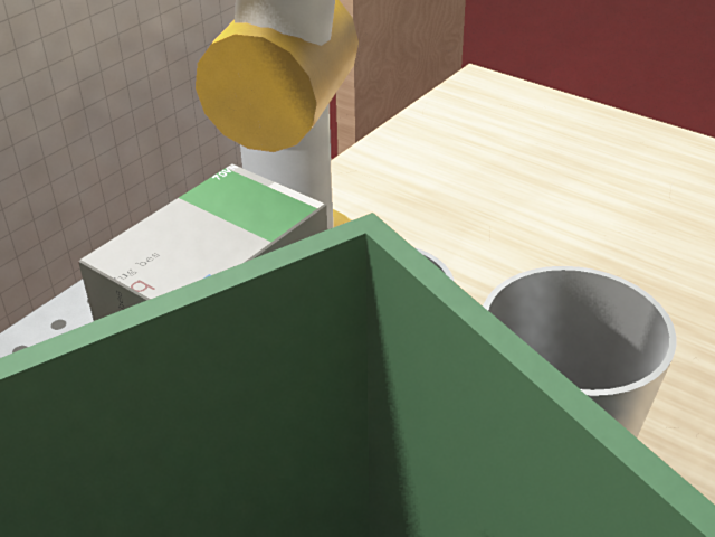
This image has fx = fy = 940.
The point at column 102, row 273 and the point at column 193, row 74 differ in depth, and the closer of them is the point at column 102, row 273.
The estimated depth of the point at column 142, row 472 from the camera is 31.0 cm.
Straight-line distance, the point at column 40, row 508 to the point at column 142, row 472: 3.3 cm.
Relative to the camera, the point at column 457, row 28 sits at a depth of 194.5 cm.
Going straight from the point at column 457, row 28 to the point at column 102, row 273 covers 167.3 cm.
